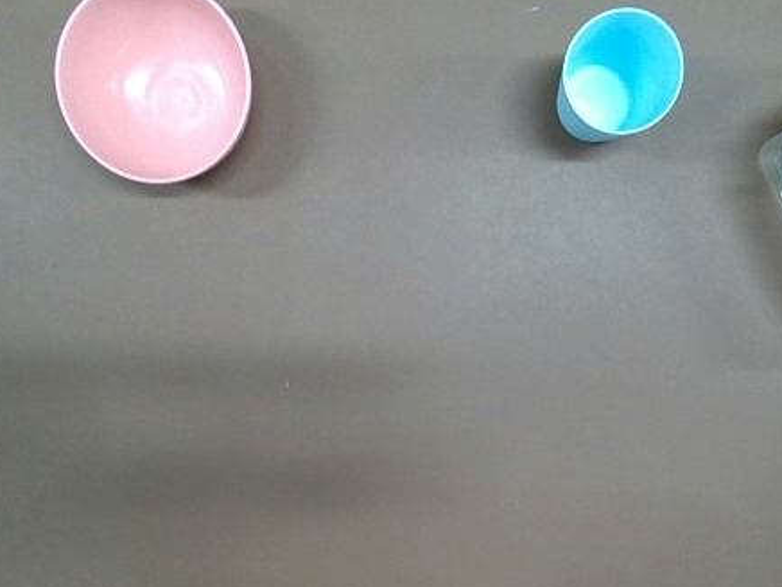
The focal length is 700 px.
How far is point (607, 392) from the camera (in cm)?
55.1
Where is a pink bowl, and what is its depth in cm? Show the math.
Position in the image: (153, 69)
Endpoints: (56, 78), (250, 78)
Apparent size = 250 - 56 = 194 px
True size ~ 13.2 cm
Distance from the camera = focal length * true size / apparent size = 700 * 13.2 / 194 = 47.6 cm
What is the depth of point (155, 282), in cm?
54.1
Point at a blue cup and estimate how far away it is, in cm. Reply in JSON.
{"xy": [623, 69], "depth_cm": 49.6}
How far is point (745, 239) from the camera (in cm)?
52.9
